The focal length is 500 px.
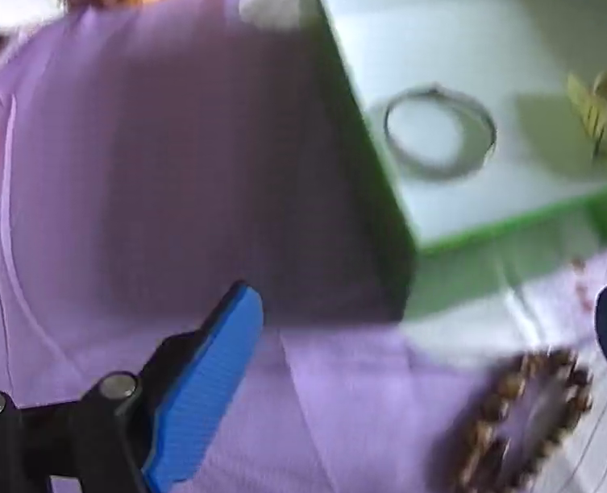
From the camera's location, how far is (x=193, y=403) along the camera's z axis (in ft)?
0.286

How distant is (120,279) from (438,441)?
0.156 metres

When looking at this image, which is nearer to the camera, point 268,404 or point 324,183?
point 268,404

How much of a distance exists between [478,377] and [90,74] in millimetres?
287

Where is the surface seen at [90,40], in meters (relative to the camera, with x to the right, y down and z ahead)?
(-0.160, -0.135, 0.311)

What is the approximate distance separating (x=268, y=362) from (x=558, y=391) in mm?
121

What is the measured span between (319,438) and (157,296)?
0.093m

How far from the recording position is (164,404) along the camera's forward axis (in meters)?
0.080

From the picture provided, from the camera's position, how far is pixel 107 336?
8.39 inches

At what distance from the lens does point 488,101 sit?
25.8 cm

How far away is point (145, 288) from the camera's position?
0.223m

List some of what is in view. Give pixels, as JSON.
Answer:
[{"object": "brown bead bracelet", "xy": [520, 428]}, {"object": "silver bangle", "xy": [439, 142]}]

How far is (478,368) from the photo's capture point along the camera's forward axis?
19.3 cm

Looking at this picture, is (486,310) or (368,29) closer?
(486,310)

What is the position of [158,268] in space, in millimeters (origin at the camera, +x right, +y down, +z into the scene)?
(-69, 12, 227)

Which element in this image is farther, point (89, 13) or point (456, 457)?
point (89, 13)

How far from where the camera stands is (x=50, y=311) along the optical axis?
8.68 inches

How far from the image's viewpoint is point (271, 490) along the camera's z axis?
0.588 ft
